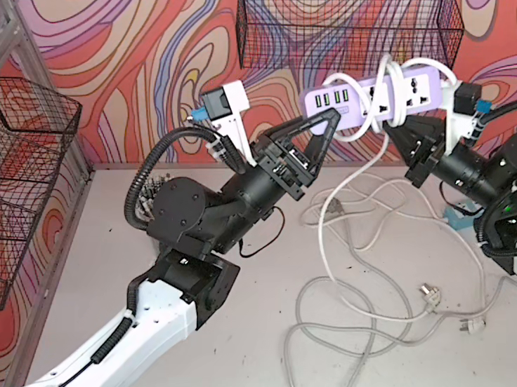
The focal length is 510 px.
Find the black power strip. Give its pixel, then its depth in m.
(366, 289), 1.012 m
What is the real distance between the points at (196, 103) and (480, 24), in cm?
61.0
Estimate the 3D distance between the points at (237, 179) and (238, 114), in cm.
7.2
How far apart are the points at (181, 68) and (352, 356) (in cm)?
67.2
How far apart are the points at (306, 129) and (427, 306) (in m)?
0.55
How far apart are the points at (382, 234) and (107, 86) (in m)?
0.66
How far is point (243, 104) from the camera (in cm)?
54.4
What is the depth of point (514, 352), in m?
0.93
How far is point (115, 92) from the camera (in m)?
1.10
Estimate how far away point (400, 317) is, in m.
0.98
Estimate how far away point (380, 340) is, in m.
0.94
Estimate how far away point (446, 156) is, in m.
0.68
